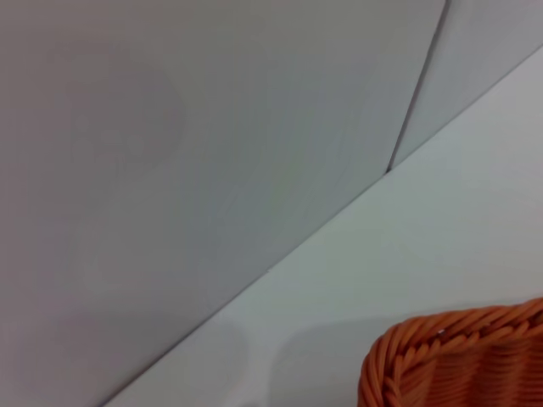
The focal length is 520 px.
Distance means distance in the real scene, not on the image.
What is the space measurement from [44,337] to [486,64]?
0.319 m

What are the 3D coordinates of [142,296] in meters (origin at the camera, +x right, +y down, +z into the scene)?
(-0.053, 0.039, 0.223)

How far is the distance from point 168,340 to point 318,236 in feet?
0.369

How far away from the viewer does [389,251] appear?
0.322 meters

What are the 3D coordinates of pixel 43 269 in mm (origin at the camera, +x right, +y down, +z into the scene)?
(-70, 20, 165)

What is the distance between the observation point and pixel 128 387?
0.896 feet

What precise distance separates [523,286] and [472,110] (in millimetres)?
145

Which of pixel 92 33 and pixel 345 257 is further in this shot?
pixel 345 257

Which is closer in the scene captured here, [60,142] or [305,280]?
[60,142]

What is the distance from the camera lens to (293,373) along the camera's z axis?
0.912ft

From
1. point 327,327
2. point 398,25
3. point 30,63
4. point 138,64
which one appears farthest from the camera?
point 327,327

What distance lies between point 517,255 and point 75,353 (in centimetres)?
25.7

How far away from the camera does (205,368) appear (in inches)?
11.00

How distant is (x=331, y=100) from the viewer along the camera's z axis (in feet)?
0.752

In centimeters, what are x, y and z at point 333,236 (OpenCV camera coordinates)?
(4.3, 1.9, 32.8)

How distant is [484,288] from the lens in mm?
307

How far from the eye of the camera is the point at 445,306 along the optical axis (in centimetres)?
30.1

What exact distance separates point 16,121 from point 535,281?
29.5 centimetres

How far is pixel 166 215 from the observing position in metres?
0.195

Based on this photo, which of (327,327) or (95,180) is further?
(327,327)

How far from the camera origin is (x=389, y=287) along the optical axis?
1.009 feet

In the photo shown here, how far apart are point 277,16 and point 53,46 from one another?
75 mm

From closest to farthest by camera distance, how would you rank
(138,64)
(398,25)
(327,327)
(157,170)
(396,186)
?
(138,64) < (157,170) < (398,25) < (327,327) < (396,186)
